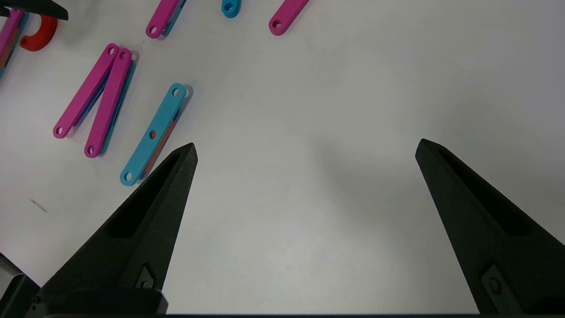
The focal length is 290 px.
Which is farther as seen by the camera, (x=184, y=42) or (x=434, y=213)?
(x=184, y=42)

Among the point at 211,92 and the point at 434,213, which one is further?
the point at 211,92

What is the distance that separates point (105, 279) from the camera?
0.06m

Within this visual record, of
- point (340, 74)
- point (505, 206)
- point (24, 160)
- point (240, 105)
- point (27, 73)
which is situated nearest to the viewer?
point (505, 206)

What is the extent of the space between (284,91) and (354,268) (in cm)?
16.9

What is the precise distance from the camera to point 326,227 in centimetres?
24.3

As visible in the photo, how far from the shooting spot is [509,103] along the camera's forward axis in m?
0.22

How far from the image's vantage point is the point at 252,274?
0.25 metres

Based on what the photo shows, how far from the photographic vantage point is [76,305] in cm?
5.8

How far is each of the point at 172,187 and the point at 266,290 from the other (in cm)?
18.4

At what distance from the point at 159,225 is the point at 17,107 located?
0.44m

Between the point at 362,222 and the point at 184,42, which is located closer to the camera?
the point at 362,222

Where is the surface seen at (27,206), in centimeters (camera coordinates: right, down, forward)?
(-31.1, 5.3, 34.5)

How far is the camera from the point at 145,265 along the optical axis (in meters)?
0.08

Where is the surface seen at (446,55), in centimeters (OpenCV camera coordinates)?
(13.6, -9.0, 24.1)

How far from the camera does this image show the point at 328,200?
0.25 metres

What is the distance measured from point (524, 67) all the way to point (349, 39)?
0.460 feet

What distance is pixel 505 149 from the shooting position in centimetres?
21.8

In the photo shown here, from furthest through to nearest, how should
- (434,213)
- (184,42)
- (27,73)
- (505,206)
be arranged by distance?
(27,73) → (184,42) → (434,213) → (505,206)

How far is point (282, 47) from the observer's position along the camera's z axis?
0.28 meters

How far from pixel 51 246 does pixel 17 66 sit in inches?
10.05

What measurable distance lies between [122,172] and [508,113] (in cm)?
35.1

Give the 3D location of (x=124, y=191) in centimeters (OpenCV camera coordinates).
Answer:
(-17.4, 3.1, 30.9)
